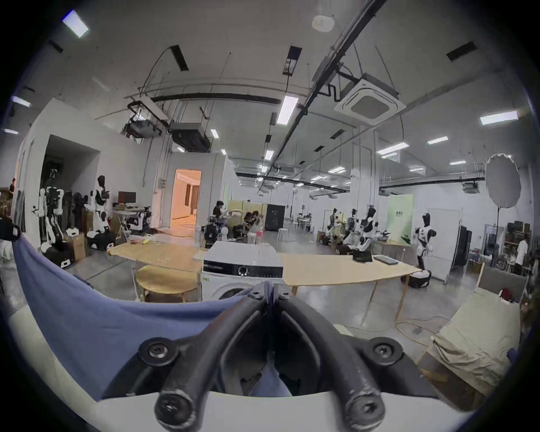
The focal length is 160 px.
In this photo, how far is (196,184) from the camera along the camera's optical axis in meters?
6.263

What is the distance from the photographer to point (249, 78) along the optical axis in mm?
2940

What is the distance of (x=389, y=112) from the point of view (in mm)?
2026

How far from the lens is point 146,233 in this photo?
9.811 ft

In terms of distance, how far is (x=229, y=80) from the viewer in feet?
9.806

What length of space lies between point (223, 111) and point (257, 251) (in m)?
6.713

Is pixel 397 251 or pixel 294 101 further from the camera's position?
pixel 397 251

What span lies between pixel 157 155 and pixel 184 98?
2.856m

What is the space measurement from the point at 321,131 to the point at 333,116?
1.392m

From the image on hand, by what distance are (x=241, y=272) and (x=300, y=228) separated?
6.564 metres

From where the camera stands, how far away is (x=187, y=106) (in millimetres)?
5012

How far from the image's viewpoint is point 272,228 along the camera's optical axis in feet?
24.419

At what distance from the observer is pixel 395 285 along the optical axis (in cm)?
247.1

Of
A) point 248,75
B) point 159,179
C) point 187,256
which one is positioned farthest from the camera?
point 159,179

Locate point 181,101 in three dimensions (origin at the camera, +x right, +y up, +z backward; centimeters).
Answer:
(-342.2, 446.3, -454.5)

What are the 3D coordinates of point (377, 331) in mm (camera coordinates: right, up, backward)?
(1273, -1359, -1272)

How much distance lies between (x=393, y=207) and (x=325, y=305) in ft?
12.935

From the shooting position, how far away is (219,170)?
19.064 feet

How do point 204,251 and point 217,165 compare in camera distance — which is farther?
point 217,165

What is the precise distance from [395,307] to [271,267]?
2281 millimetres

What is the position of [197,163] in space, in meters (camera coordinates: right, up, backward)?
(-2.816, 2.041, -5.621)

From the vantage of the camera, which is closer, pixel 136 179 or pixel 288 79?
pixel 288 79

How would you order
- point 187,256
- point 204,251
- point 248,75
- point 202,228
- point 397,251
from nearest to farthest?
1. point 187,256
2. point 204,251
3. point 202,228
4. point 248,75
5. point 397,251
